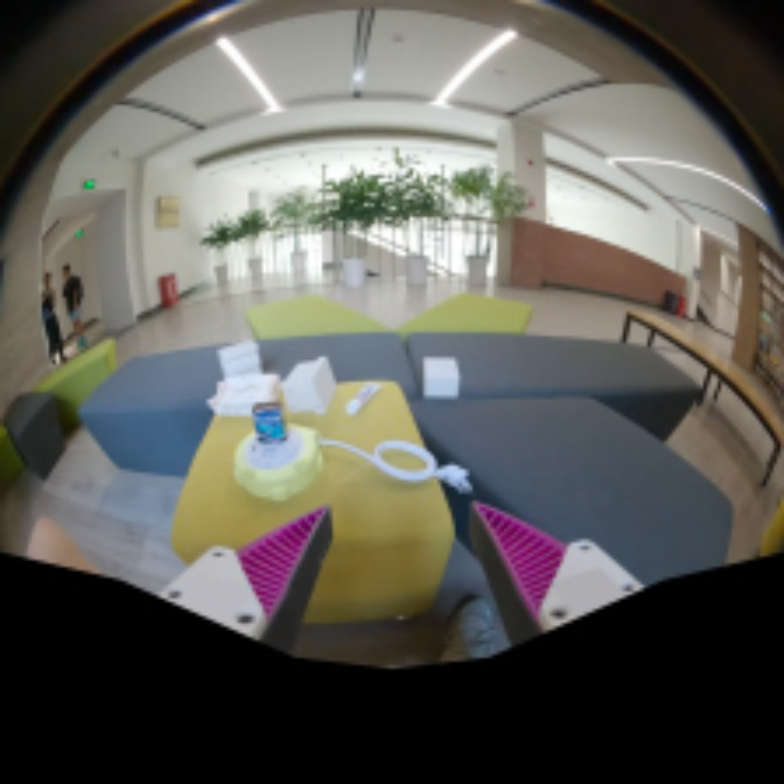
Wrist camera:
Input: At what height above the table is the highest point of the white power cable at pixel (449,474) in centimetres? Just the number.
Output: 1.7
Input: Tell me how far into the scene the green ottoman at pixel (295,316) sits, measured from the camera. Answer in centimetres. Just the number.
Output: 137.9
